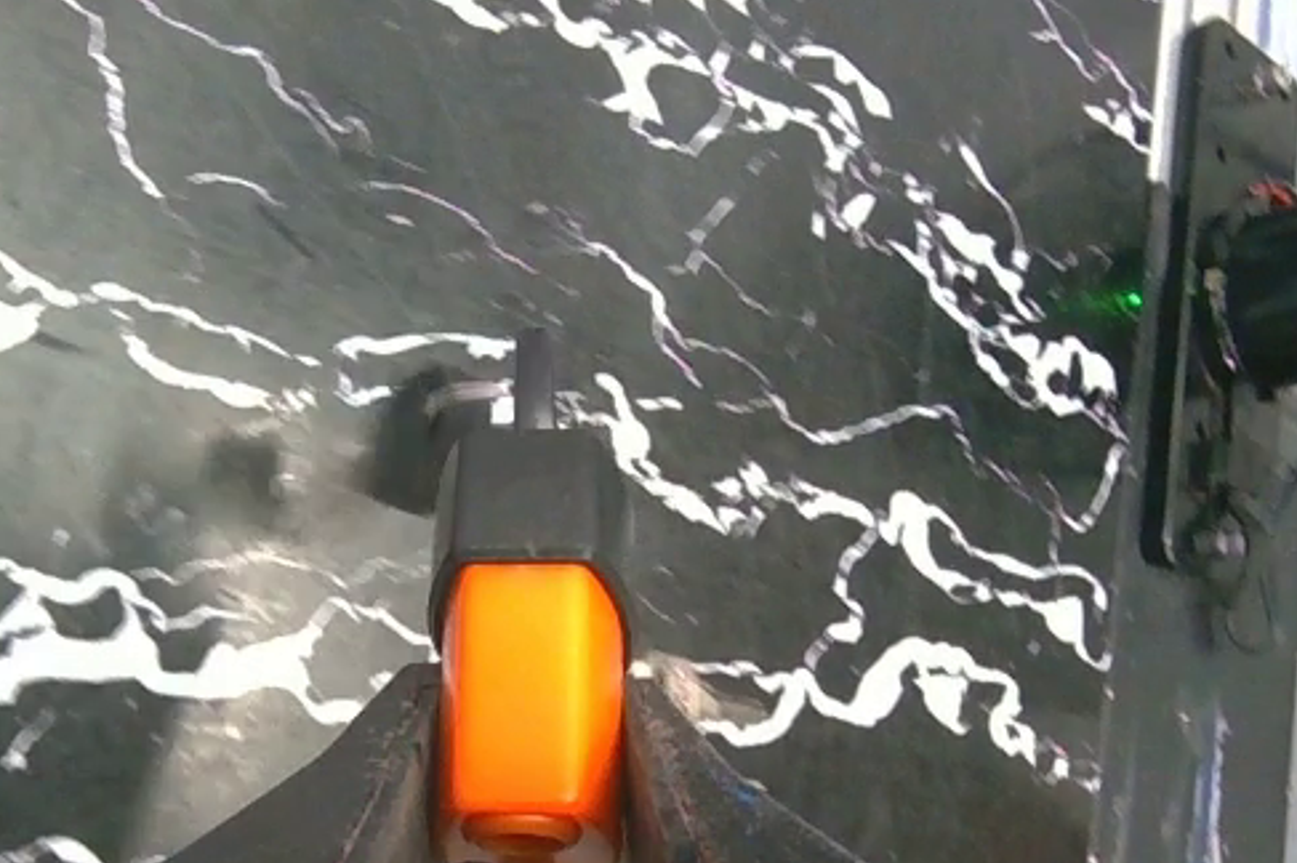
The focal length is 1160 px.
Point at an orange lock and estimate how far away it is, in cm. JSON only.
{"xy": [531, 669], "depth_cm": 11.2}
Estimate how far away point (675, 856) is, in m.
0.09
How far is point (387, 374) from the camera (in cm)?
23.3
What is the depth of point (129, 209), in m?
0.21
